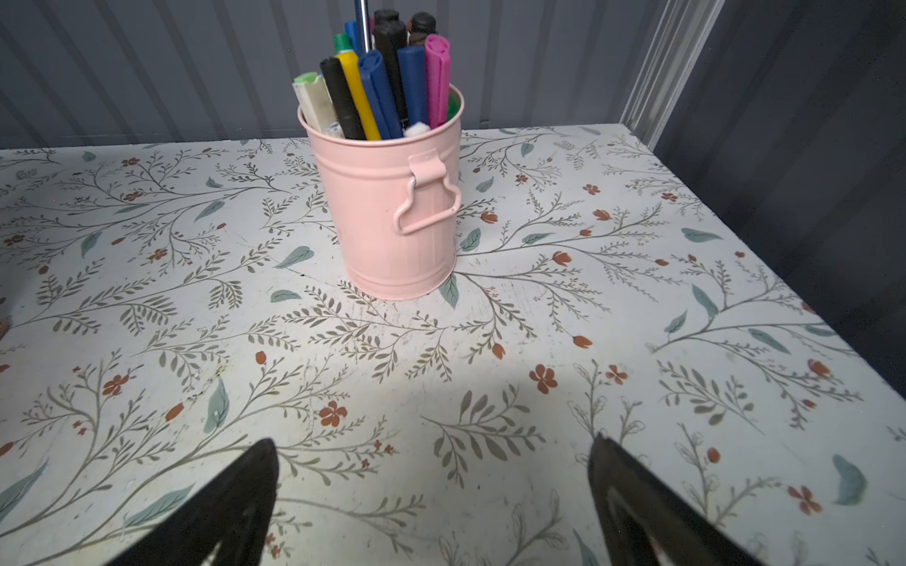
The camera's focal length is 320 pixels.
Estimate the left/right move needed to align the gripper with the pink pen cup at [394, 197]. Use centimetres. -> Left: 2.6 centimetres.
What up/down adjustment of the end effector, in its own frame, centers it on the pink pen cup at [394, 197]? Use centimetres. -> Up: 4.8 centimetres.
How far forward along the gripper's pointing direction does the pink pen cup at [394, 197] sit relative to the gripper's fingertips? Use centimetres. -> ~10.6 centimetres.
